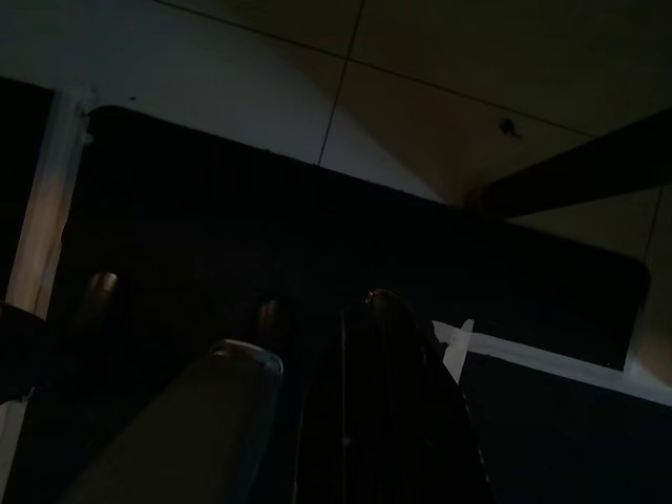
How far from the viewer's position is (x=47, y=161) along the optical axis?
0.608 m

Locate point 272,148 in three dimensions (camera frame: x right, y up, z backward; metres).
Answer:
(-0.098, 0.144, -0.644)

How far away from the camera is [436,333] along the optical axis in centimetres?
65.0

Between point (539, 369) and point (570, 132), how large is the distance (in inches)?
15.04

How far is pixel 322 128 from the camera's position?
653 mm

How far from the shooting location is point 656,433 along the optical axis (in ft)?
2.226

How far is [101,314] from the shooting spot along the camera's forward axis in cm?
60.4

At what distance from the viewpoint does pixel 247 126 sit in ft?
2.104

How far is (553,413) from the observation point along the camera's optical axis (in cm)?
66.3

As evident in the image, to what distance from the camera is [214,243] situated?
2.055ft

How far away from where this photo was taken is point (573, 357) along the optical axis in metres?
0.670

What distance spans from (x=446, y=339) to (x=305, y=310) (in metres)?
0.222

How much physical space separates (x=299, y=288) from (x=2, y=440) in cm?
46.8

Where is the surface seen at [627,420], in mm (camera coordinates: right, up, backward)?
(463, -283, -675)

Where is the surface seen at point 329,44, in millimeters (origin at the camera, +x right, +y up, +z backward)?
(-13, 310, -661)

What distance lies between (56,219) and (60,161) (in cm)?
8.5

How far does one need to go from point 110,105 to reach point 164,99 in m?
0.077

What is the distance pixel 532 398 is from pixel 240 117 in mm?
626
